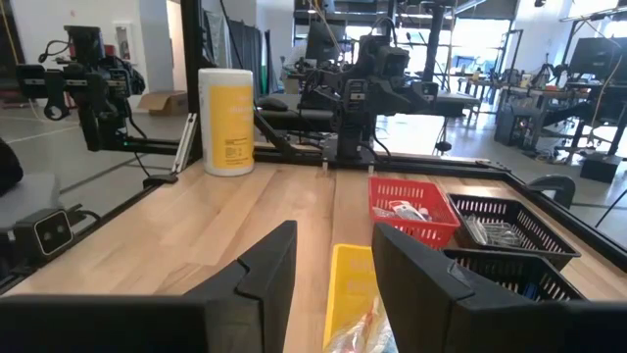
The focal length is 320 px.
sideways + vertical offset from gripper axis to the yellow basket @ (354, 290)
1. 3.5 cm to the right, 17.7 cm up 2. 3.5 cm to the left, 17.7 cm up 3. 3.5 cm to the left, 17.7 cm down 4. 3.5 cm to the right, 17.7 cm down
4. 3.5 cm to the right, 17.7 cm down
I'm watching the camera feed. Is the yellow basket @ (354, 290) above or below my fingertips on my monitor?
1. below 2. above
1. below
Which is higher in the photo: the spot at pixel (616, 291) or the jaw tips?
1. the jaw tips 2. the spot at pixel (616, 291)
1. the jaw tips
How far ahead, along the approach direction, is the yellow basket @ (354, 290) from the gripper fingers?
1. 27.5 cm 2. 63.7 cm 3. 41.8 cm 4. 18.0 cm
4. 18.0 cm
